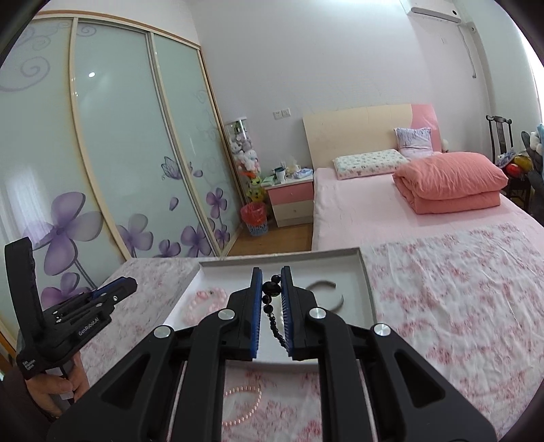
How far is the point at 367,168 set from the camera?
1.573 meters

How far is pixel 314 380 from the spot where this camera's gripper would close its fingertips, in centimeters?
16.6

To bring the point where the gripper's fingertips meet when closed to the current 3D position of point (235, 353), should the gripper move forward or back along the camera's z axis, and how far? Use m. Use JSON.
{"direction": "back", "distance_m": 0.069}

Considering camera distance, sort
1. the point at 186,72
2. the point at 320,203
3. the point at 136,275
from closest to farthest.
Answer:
the point at 136,275 → the point at 320,203 → the point at 186,72

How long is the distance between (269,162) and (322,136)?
2.127 ft

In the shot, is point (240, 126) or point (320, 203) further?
point (240, 126)

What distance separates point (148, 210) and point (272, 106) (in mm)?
1596

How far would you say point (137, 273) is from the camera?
517 mm

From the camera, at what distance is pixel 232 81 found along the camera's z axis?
1905 millimetres

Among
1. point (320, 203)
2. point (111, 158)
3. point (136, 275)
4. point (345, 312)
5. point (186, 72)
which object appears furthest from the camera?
point (186, 72)

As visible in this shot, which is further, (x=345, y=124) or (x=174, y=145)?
(x=345, y=124)

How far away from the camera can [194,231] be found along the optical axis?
63.30 inches

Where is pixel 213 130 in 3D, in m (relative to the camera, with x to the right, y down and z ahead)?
(-0.618, -0.949, 2.003)

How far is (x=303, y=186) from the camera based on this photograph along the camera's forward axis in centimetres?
192.7

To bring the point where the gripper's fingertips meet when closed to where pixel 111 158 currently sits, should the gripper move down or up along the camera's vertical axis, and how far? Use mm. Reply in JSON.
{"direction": "up", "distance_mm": 387}

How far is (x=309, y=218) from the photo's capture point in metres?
2.056

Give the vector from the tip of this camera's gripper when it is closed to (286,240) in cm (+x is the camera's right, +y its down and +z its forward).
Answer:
(13.2, 14.4, 182.0)

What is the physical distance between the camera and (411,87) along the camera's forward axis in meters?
1.507

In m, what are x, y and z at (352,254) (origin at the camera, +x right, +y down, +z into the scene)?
(0.141, 0.060, 0.346)

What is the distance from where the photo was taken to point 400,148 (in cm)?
169.9

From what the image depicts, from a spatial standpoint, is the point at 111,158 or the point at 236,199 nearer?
the point at 111,158

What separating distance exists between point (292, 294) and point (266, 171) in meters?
2.298

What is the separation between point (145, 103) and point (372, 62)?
6.949 feet

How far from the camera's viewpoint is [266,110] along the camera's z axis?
2.001 m

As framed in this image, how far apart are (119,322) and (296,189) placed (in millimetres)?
1801

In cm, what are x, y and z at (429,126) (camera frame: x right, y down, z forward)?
(165.0, -98.3, 157.3)

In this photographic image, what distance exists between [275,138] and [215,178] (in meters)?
0.774
